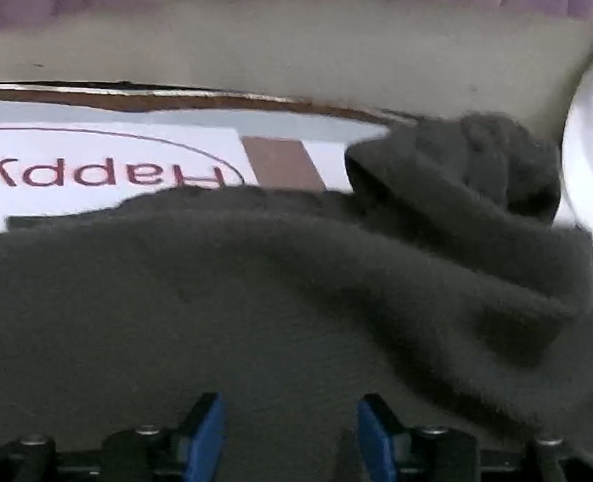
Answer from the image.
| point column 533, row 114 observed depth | 479 millimeters |
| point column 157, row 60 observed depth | 331 millimeters |
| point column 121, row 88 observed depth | 331 millimeters |
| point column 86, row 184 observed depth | 260 millimeters |
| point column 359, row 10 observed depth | 344 millimeters |
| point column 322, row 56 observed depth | 368 millimeters |
